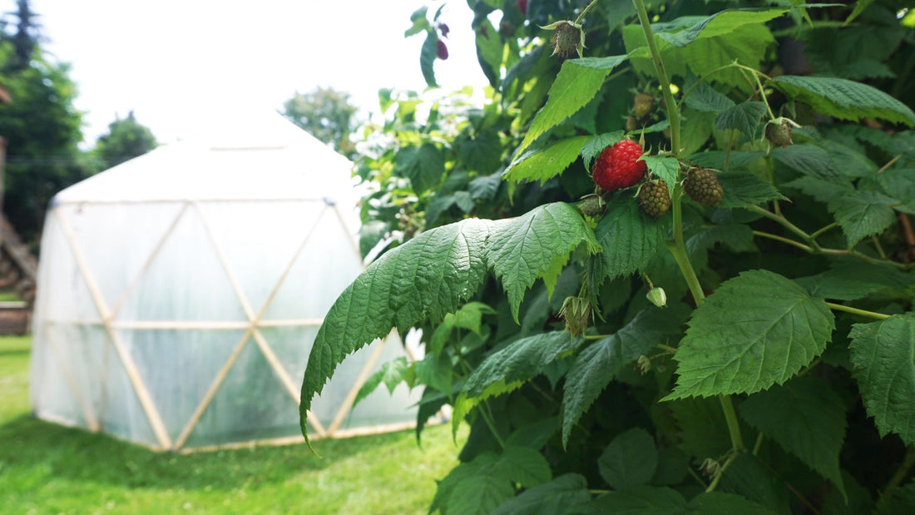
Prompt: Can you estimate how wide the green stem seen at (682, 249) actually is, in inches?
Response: 0.2 inches

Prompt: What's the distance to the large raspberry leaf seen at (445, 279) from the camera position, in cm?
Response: 24.1 centimetres

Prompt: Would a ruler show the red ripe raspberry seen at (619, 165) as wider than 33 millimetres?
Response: no

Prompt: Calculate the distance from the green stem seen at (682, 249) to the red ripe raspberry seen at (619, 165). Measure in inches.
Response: 1.6 inches

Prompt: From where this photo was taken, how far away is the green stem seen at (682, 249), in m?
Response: 0.255 metres

